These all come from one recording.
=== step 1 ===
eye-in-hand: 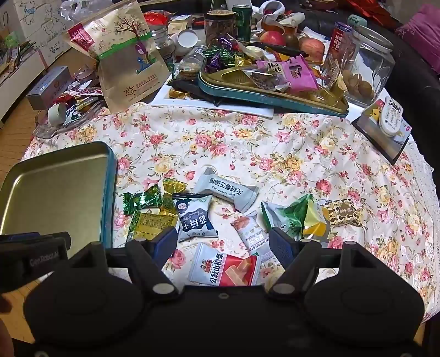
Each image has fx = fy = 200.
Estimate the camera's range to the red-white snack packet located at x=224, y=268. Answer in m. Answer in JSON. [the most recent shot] {"result_m": 0.214}
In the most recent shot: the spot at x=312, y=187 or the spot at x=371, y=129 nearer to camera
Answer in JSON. {"result": "spot at x=312, y=187"}
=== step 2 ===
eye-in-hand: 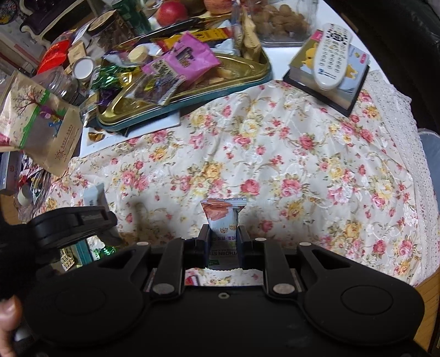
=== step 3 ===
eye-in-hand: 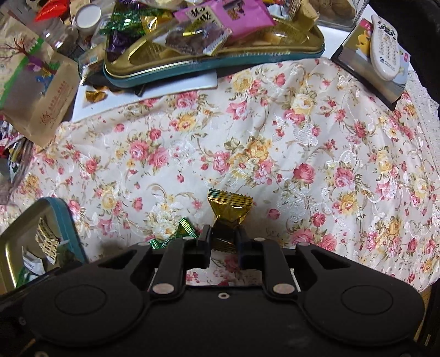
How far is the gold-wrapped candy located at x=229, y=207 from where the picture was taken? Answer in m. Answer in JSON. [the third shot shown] {"result_m": 0.138}
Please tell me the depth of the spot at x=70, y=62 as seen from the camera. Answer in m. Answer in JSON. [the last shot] {"result_m": 0.226}
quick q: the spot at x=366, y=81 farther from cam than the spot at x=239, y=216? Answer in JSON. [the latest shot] {"result": true}
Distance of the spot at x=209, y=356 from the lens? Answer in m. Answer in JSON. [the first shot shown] {"result_m": 0.033}
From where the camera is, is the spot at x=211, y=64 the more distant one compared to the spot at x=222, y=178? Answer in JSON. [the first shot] {"result": true}
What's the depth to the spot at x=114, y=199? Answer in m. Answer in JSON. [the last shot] {"result_m": 0.233}
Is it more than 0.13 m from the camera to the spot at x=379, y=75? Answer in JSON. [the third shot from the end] {"result": true}
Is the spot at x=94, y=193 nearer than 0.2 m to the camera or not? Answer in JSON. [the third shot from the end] {"result": false}
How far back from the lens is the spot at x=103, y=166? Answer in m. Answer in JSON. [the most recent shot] {"result_m": 0.240}
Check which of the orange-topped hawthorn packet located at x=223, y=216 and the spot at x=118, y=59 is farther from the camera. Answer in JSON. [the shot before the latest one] {"result": "spot at x=118, y=59"}
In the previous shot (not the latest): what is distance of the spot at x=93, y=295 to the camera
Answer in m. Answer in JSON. {"result_m": 0.045}
